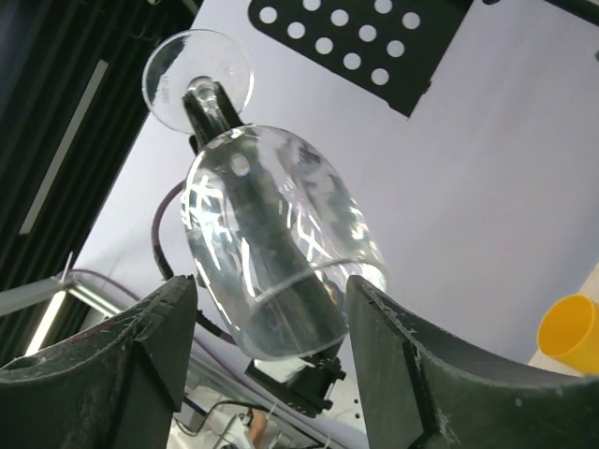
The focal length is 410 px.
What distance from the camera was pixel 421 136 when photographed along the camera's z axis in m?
0.826

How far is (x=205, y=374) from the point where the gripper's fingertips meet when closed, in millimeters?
871

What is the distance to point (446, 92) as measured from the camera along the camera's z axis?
81.4 cm

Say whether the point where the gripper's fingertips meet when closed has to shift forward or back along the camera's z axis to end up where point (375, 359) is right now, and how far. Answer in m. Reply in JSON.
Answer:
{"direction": "back", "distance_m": 0.045}

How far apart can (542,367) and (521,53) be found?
0.590 meters

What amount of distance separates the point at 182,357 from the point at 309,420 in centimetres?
89.3

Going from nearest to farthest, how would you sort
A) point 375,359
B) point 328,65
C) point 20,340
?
1. point 375,359
2. point 328,65
3. point 20,340

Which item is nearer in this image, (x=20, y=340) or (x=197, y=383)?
(x=197, y=383)

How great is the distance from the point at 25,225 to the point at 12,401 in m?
2.818

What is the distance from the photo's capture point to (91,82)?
225.8 centimetres

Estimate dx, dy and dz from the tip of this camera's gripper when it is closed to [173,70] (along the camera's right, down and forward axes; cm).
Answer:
(-6.5, -11.5, 9.4)

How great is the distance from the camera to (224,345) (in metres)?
0.921

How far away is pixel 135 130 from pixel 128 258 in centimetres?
229.2

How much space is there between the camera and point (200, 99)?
8.57 inches

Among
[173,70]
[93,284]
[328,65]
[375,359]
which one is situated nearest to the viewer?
[375,359]

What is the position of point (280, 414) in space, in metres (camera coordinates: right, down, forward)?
(-0.045, 0.436, 0.919)

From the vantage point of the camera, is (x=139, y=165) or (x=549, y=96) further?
(x=139, y=165)

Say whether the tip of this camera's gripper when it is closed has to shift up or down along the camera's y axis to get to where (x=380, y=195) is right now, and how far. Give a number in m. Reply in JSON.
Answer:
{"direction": "up", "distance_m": 0.080}

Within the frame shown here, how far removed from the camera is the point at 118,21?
2.208m

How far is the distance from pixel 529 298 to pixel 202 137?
32.61 inches

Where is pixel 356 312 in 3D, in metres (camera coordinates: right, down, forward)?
(0.018, 0.028, 0.128)

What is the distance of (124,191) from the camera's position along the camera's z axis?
0.898 metres

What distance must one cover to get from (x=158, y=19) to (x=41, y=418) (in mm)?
2914

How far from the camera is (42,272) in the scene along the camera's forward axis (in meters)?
2.731

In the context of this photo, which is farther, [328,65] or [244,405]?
[244,405]

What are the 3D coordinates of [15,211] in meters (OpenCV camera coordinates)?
(-1.626, -0.073, 2.216)

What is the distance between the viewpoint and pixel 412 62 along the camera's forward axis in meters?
0.549
